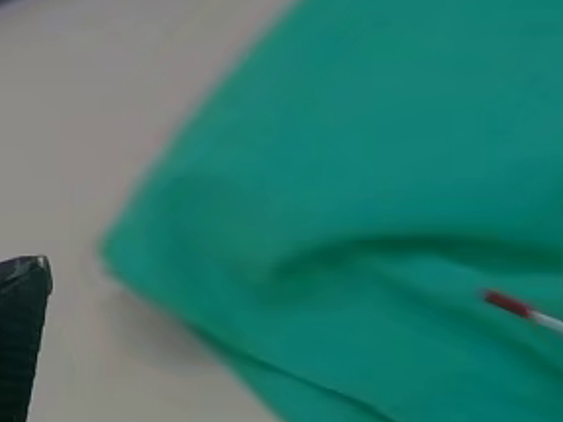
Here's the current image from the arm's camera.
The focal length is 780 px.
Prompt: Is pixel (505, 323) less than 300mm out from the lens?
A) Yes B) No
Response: A)

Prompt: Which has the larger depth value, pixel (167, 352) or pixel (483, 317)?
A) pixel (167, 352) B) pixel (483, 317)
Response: A)

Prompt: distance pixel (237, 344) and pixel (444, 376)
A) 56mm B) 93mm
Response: A)

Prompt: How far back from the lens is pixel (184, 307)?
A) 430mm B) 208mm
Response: B)

